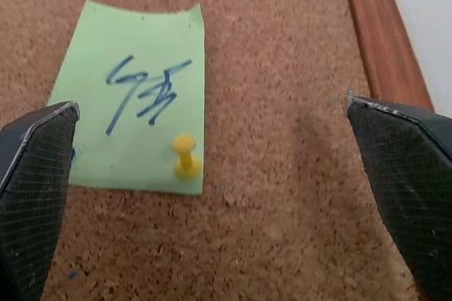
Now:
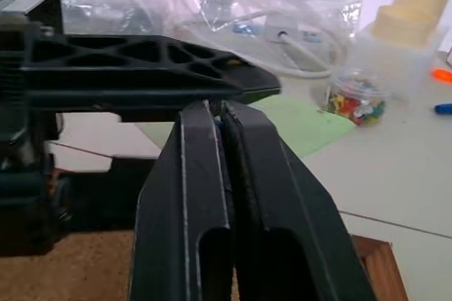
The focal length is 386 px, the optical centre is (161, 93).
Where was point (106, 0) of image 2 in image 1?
out of view
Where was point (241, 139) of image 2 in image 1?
on the gripper
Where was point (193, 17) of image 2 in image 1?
out of view
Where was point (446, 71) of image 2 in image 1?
out of view
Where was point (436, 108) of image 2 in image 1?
out of view
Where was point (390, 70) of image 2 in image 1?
out of view
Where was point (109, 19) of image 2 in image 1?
out of view
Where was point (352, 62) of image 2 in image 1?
out of view
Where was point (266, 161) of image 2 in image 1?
on the gripper
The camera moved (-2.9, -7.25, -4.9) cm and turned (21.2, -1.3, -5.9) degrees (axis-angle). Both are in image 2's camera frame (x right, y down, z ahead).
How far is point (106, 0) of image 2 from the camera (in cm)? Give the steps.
In image 1: out of view, so can't triangulate
Depth ≈ 48.5 cm
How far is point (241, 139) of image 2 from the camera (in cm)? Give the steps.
In image 1: it moves with the camera, so can't triangulate
Depth ≈ 7.2 cm
